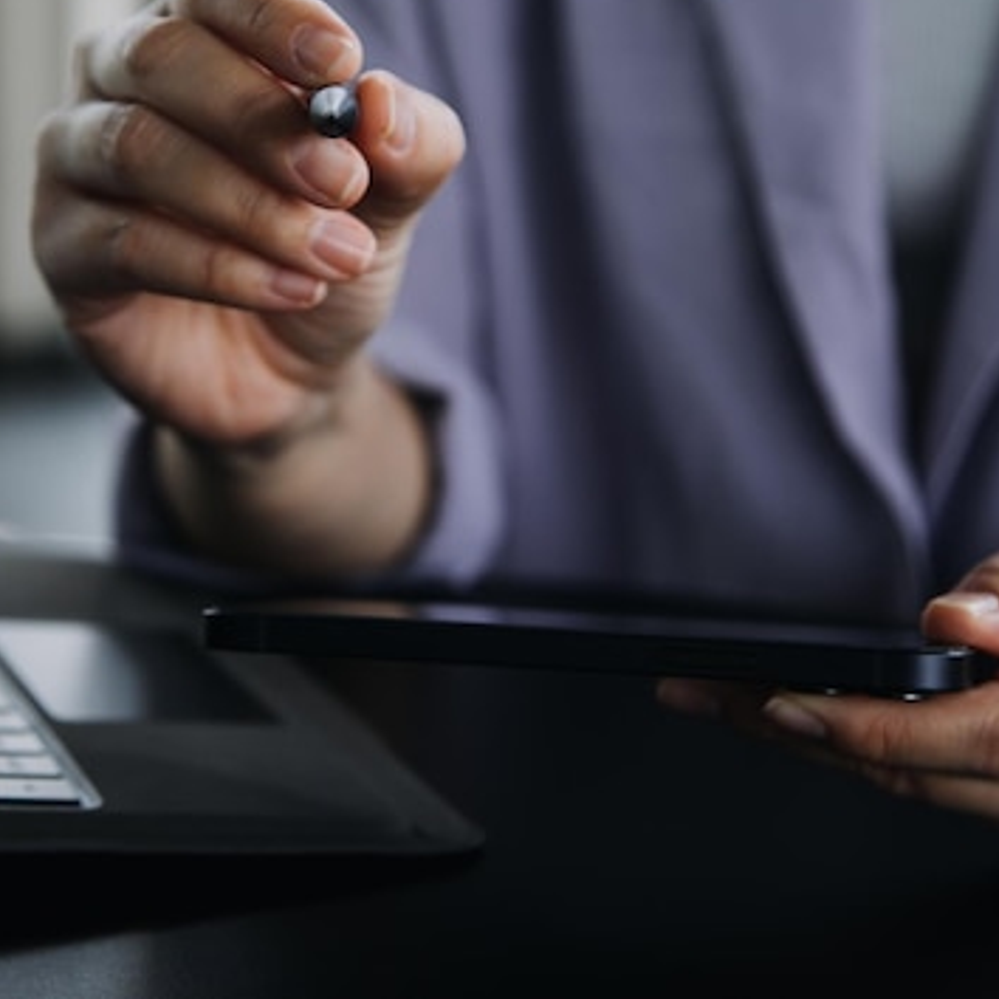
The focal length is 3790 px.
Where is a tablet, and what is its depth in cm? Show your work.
Position in the image: (599, 642)
Edge pixels: (204, 613), (983, 664)
Apparent span = √((983 - 204)² + (664 - 613)²) = 781 px
Actual span ≈ 14.7 cm
Depth = focal length × actual span / apparent span = 3790 × 14.7 / 781 = 71.3 cm
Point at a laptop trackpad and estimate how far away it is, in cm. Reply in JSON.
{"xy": [119, 673], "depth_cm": 89.9}
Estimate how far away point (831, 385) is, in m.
1.054
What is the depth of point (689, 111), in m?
1.106
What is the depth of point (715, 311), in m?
1.102
